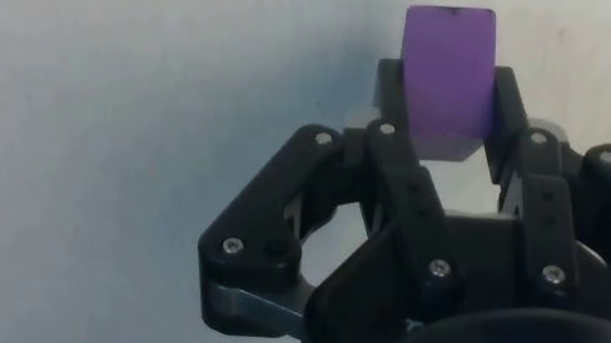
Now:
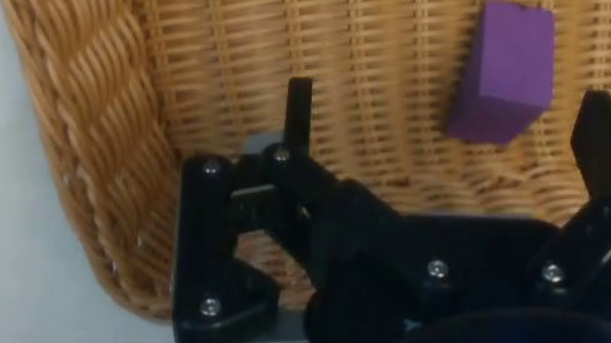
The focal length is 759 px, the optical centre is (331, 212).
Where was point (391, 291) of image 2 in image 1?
moved
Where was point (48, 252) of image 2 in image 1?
out of view
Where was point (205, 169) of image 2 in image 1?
moved
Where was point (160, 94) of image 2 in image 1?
out of view
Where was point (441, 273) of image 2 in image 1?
moved
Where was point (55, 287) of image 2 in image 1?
out of view
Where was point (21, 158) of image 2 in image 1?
out of view
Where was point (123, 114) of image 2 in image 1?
out of view
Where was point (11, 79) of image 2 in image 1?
out of view
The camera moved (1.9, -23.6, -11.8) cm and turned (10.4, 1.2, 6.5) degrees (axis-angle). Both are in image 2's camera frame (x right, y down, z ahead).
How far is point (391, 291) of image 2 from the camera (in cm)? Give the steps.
Same point in image 1: it moved, so can't triangulate
Depth ≈ 14.3 cm
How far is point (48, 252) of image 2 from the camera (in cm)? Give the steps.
Same point in image 1: out of view, so can't triangulate
Depth ≈ 35.4 cm
